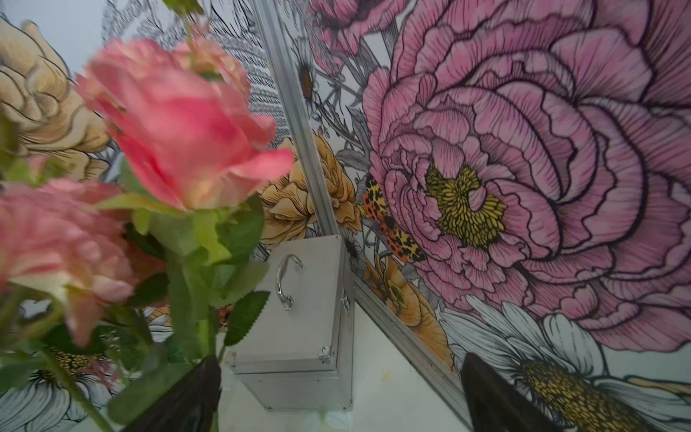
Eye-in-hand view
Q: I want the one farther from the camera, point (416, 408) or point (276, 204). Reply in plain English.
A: The farther one is point (276, 204).
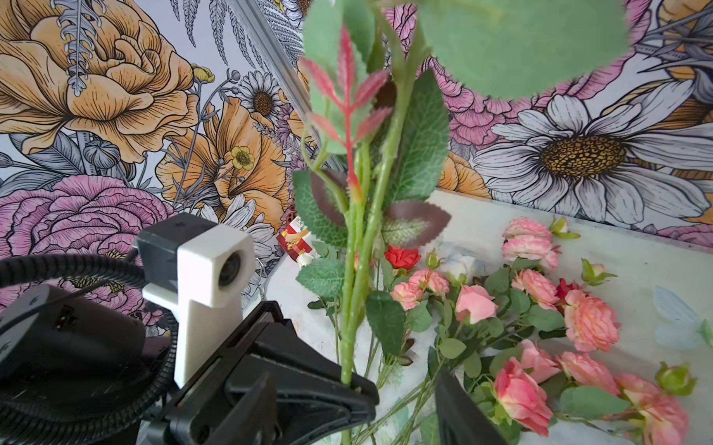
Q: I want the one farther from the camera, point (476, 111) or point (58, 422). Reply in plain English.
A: The farther one is point (476, 111).
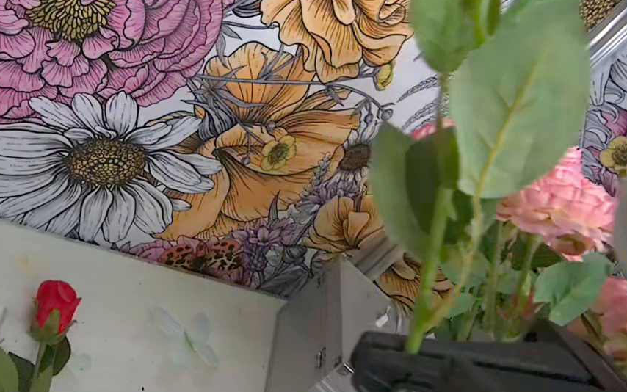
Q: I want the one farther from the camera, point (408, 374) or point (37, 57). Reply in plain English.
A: The farther one is point (37, 57).
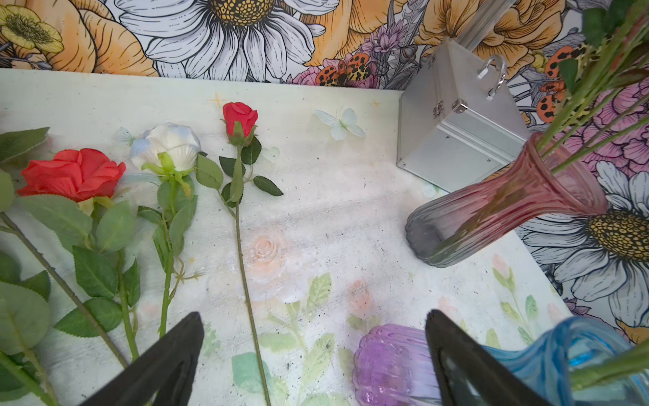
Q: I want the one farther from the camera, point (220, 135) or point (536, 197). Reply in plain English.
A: The farther one is point (220, 135).
